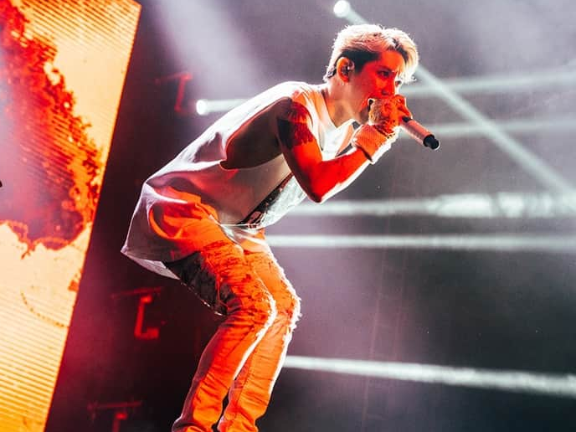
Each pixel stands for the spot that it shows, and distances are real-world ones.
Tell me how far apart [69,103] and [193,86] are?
1369 mm

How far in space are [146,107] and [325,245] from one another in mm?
2318

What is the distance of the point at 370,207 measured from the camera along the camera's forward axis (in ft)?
22.3

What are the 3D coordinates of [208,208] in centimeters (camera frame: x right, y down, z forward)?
(-27, -3, 264)

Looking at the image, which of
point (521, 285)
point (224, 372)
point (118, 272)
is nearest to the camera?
point (224, 372)

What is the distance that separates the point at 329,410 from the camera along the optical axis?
20.0 feet

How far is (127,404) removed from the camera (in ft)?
21.9

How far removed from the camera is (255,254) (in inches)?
108

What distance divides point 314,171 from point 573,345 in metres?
3.66

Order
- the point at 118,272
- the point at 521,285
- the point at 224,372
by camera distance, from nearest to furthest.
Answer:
the point at 224,372 → the point at 521,285 → the point at 118,272

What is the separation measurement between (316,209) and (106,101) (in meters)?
2.16

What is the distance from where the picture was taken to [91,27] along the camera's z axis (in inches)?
277

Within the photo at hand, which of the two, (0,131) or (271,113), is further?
(0,131)

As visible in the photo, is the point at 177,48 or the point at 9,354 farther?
the point at 177,48

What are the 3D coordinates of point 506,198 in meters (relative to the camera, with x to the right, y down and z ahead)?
(1.75, -0.14, 6.11)

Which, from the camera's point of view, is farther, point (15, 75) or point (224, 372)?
point (15, 75)

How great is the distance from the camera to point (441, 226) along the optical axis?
6.46m

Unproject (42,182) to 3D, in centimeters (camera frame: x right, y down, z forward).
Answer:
(-204, -28, 639)

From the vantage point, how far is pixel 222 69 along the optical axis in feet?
25.0

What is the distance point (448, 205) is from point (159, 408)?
3013 millimetres

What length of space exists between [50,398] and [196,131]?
285 centimetres

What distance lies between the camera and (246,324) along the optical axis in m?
2.44

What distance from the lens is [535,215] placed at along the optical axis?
589 centimetres
